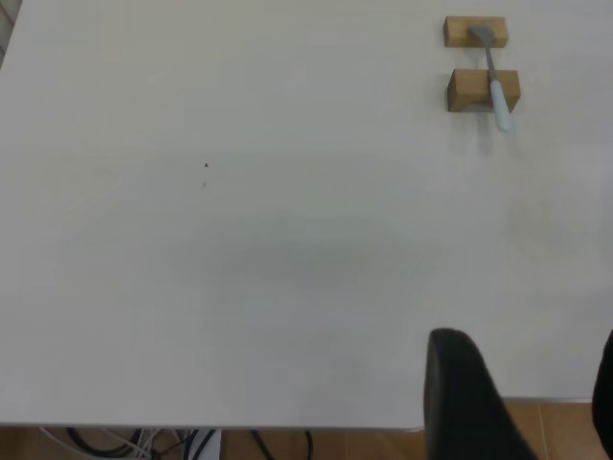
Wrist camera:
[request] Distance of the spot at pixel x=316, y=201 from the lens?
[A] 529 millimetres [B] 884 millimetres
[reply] A
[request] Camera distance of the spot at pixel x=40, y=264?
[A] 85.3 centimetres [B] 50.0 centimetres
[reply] B
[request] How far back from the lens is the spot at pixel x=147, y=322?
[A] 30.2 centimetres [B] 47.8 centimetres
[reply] B
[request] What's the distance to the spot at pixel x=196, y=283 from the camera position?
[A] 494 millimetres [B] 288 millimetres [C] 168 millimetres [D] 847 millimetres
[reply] A
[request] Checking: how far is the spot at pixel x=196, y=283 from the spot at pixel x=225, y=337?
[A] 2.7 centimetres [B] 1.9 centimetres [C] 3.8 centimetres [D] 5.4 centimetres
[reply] D
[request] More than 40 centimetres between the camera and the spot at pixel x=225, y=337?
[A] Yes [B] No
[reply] A
